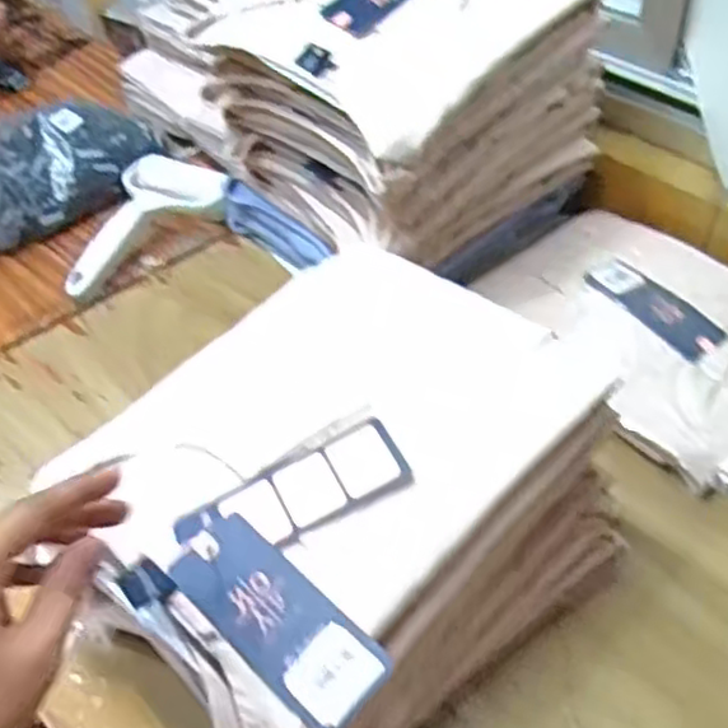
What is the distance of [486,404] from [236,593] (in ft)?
0.538

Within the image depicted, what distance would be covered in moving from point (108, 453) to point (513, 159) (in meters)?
0.407

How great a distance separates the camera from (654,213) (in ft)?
2.455

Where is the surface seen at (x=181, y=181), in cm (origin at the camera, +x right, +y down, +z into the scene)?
(-18.4, -18.4, 87.5)

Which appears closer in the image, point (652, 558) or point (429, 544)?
point (429, 544)

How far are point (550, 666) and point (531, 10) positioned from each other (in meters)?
0.475

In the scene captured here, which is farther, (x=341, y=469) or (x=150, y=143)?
(x=150, y=143)

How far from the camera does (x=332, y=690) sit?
364 millimetres

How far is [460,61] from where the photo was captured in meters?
0.609

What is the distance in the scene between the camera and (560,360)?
475mm

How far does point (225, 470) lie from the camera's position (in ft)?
1.470

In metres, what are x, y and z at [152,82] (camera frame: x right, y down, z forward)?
(-0.235, -0.314, 0.971)

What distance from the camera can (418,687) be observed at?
423 mm

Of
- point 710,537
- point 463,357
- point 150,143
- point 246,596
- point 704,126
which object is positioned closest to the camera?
point 246,596

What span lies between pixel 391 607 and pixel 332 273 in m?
0.233

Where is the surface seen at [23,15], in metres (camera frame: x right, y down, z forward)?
(-0.480, -0.492, 1.248)

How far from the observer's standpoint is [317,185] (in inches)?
27.16

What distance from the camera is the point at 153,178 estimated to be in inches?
34.02

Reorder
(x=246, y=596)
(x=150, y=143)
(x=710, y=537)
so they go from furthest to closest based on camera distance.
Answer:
(x=150, y=143) > (x=710, y=537) > (x=246, y=596)

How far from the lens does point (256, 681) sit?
0.377 metres

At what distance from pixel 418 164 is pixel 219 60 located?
0.680 feet

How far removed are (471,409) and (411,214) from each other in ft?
0.711

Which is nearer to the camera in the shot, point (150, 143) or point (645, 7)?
point (645, 7)
